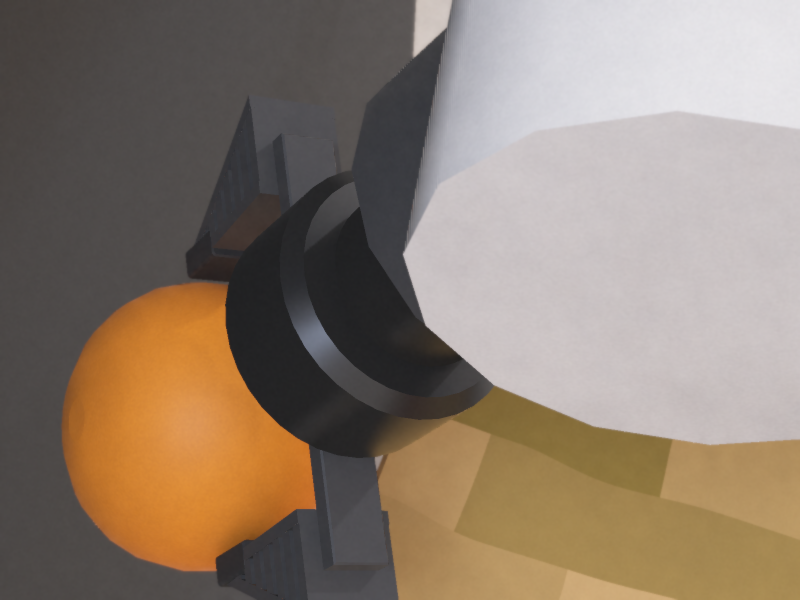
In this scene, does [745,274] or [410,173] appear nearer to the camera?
[745,274]

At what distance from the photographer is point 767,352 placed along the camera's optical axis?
12.71 inches

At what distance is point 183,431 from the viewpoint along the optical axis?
0.468m

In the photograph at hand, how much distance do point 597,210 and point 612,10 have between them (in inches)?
1.25

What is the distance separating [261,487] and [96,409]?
4.8 cm

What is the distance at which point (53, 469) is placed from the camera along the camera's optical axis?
0.709m

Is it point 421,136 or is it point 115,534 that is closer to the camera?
point 421,136

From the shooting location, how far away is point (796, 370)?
0.326 metres

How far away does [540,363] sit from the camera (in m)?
0.338

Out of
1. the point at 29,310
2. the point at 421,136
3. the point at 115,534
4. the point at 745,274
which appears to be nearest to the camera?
the point at 745,274

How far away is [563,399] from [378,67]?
0.748 m

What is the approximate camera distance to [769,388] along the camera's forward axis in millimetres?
333

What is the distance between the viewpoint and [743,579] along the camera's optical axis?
60.8 cm

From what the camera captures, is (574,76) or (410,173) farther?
(410,173)

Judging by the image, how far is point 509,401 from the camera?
642 mm

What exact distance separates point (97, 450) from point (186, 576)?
0.519 meters

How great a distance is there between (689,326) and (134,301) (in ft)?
0.710

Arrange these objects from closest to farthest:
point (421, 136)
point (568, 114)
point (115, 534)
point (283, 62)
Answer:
point (568, 114) < point (421, 136) < point (115, 534) < point (283, 62)

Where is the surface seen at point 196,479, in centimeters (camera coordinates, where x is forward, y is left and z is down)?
(46.9, 5.2, 4.6)

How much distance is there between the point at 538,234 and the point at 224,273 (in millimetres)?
219

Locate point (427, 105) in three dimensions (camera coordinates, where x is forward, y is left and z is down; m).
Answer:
(0.354, -0.005, -0.037)

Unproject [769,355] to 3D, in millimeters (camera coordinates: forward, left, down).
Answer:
(323, -65, 10)

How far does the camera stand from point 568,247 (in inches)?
12.03
